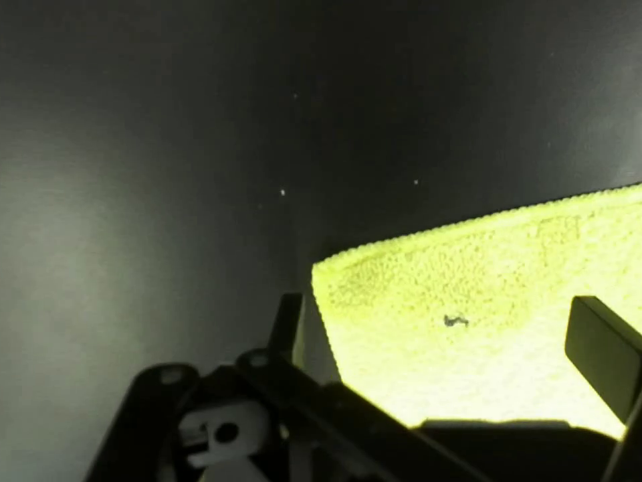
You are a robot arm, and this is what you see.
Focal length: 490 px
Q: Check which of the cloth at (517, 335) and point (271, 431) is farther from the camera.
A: The cloth at (517, 335).
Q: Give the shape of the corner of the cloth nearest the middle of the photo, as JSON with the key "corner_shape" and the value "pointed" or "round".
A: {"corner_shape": "pointed"}
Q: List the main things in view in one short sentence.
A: A yellow cloth, a dark surface and parts of a black gripper are in view.
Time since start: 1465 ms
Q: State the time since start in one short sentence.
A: The time since start is 1465 ms.
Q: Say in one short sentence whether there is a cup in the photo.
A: No, there is no cup in the photo.
